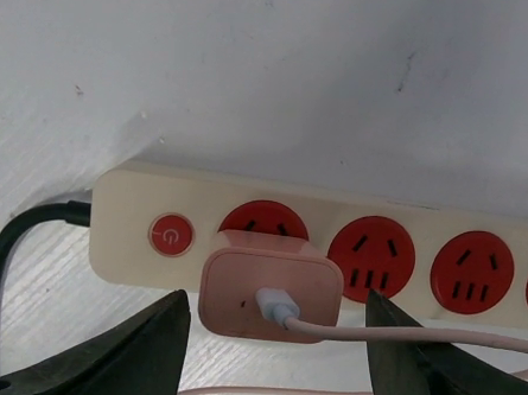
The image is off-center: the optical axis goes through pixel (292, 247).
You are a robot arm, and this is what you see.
what's the x/y/z offset of the plug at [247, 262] from the fingertips in centimetres? camera axes: x right, y down, z forward

(-0.8, -1.4, -1.2)

